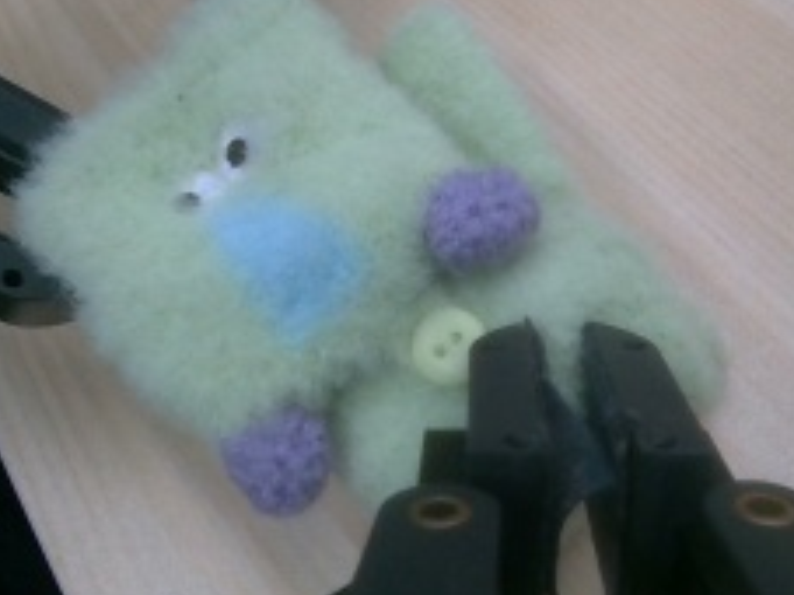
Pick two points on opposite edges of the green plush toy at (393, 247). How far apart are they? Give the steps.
Actual size ≈ 6.6 cm
Edge pixels: (179, 420), (539, 131)
Size in the image = √((539 − 179)² + (420 − 131)²) = 462 px
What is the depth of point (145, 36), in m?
0.203
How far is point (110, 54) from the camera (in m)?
0.203
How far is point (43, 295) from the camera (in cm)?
10.8
